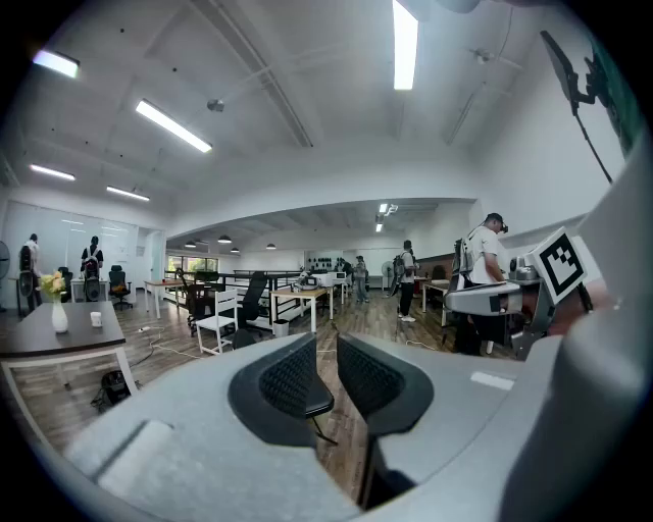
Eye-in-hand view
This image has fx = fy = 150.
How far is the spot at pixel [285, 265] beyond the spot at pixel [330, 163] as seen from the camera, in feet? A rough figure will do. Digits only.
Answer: 10
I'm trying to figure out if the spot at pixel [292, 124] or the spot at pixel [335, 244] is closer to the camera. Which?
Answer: spot at pixel [292, 124]
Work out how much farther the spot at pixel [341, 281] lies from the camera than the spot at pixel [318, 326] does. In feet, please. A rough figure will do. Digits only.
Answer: 6
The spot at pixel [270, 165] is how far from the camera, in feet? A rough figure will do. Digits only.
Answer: 9
